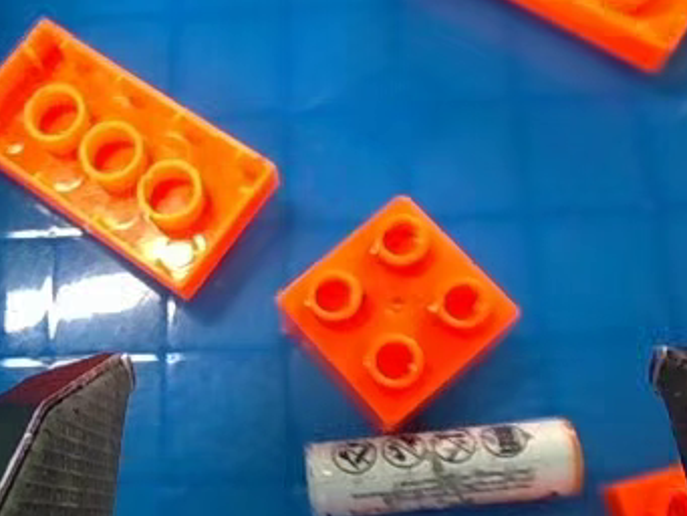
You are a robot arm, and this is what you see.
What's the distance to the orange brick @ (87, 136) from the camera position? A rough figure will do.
16 centimeters.
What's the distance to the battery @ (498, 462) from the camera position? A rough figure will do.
14 centimeters.
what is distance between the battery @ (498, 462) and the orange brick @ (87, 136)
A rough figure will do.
10 centimeters.
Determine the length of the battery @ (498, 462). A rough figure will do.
5 centimeters.
